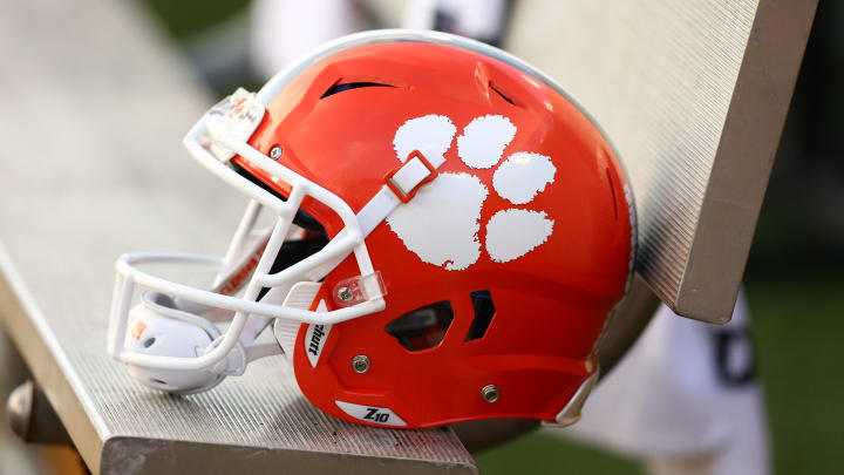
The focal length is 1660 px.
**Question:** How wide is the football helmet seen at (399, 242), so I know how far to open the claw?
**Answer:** Best guess: 9.9 inches.

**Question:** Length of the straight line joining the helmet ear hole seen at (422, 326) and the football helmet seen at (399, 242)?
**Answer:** Estimated: 5.0 inches.

